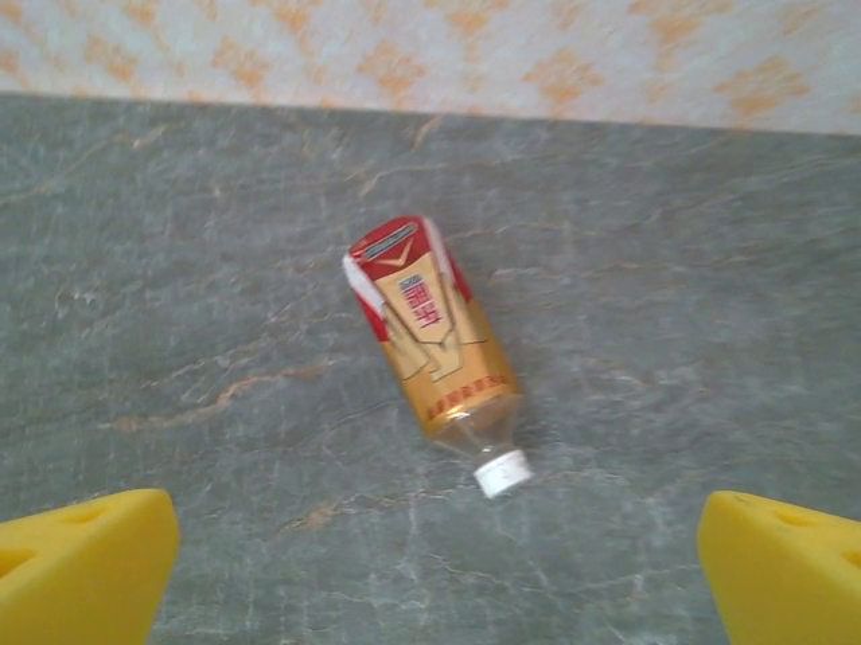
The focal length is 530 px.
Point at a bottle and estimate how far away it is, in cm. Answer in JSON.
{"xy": [433, 344], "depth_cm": 30.7}
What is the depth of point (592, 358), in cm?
35.4
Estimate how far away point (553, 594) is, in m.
0.301
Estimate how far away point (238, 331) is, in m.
0.400
